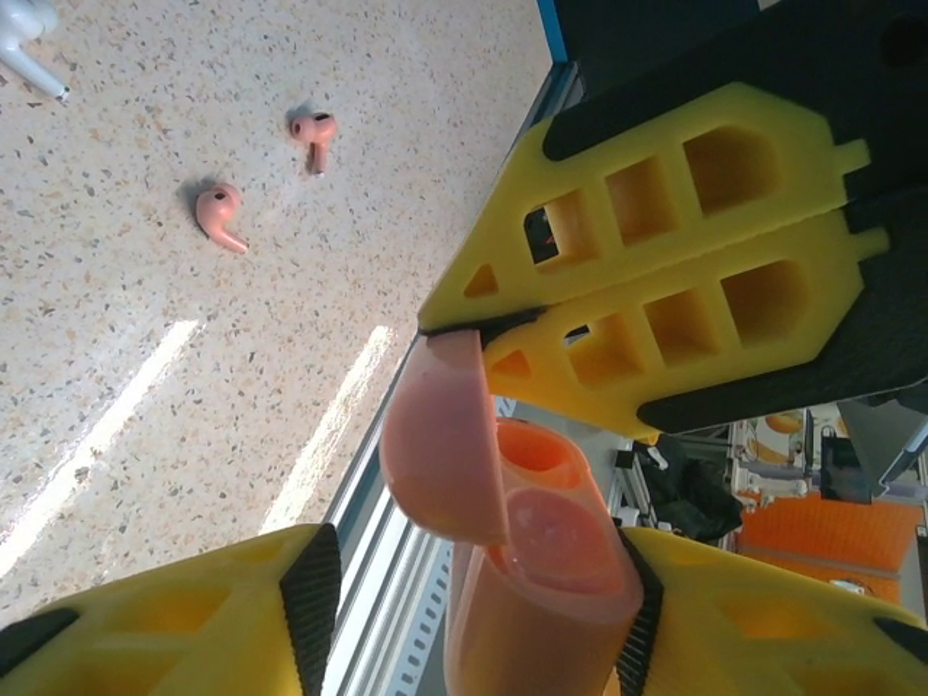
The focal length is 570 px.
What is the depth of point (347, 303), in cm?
32.4
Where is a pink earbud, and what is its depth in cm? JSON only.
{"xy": [218, 203], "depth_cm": 23.3}
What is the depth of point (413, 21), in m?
0.371
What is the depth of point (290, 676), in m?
0.076
